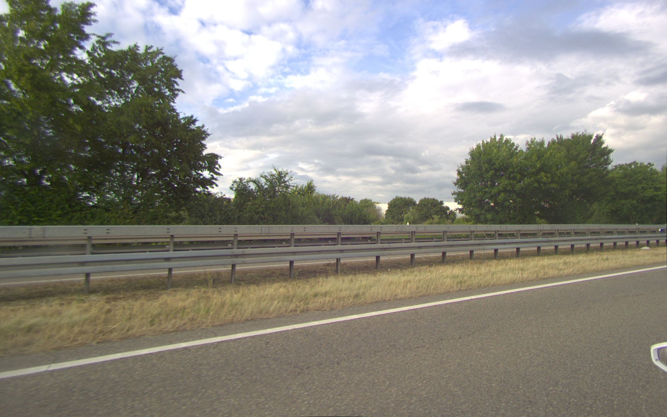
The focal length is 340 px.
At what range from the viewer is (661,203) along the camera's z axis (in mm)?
53418

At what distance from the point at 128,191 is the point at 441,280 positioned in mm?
16167

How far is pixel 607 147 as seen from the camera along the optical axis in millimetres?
37159

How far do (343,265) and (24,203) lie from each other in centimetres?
1492

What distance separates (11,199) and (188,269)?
1238cm

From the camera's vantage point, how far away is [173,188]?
717 inches

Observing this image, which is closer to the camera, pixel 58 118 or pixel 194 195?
pixel 58 118

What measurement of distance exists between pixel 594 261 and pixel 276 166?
16.3 meters

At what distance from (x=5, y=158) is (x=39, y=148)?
133 cm

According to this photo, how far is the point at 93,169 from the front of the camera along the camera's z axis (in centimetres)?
1658

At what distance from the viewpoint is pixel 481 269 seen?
835cm

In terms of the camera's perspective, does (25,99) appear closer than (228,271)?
No

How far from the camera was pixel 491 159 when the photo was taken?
32.1 meters

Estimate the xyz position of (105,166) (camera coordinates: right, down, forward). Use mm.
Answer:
(-11358, -2116, 16833)

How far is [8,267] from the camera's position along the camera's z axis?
18.0 feet

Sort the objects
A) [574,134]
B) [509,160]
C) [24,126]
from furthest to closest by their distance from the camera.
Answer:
[574,134] → [509,160] → [24,126]

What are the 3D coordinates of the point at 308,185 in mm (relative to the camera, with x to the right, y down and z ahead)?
(-3659, -3303, 45457)

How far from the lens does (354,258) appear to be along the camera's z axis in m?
10.6

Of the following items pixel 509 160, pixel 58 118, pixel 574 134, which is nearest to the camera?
pixel 58 118

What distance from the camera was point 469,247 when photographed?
38.3 ft

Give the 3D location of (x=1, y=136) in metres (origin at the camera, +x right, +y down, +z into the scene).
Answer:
(-15.81, -3.39, 16.17)

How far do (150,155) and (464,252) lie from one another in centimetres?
1432

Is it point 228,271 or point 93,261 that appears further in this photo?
point 228,271
